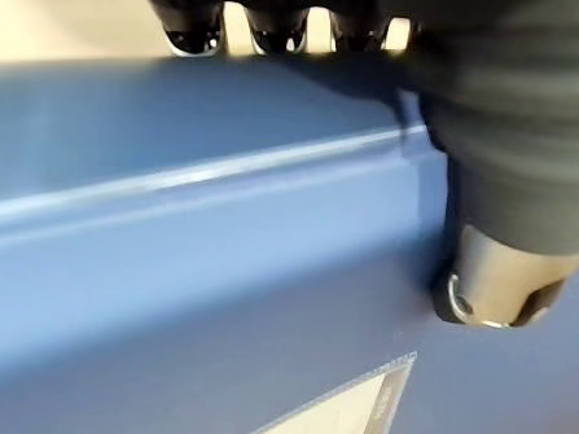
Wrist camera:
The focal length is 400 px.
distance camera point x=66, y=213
It's roughly 58 millimetres from the lens.

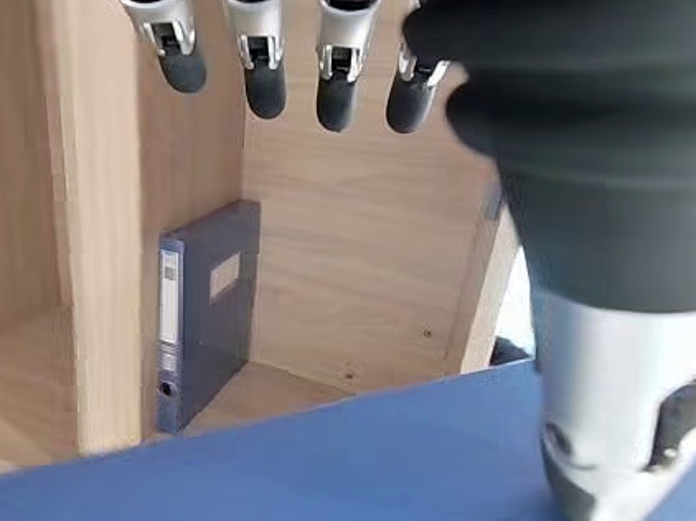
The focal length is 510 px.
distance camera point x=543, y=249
It's roughly 75 millimetres from the lens.

